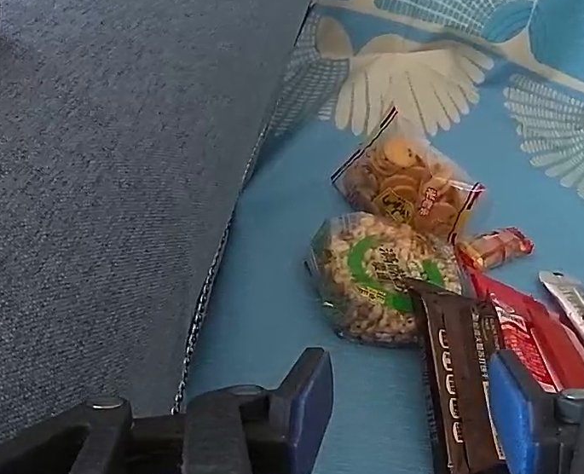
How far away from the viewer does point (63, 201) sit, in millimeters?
150

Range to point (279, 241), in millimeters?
383

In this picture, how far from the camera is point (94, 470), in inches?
3.1

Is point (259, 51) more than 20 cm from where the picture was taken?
yes

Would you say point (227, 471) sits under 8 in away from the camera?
yes

